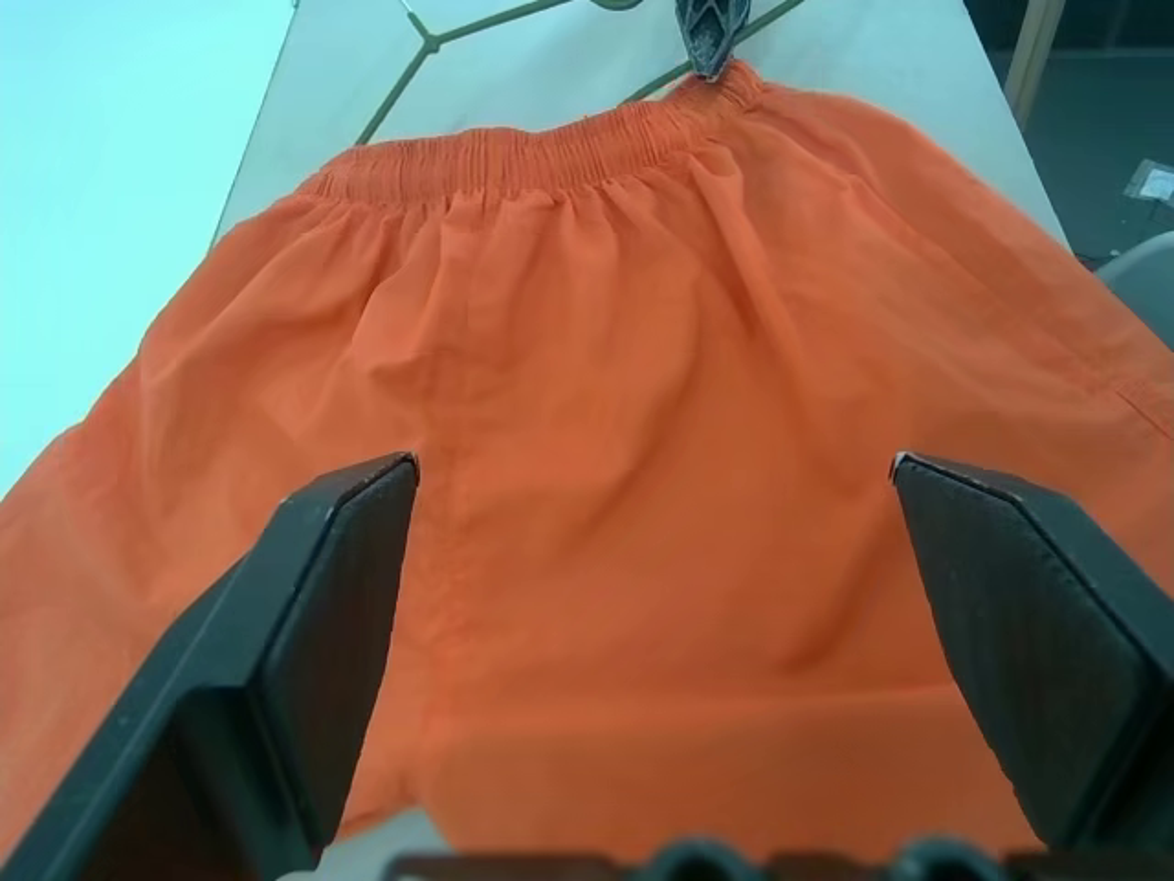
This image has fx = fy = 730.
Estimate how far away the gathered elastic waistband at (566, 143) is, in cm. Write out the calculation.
True size ≈ 18.0 cm
Edge pixels: (335, 197), (757, 100)
Size in pixels = sqrt((757 - 335)^2 + (197 - 100)^2) = 433 px
Depth = focal length * true size / size in pixels = 730 * 18.0 / 433 = 30.3 cm
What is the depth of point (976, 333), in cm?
22.6
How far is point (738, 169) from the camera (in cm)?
27.4
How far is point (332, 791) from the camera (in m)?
0.072
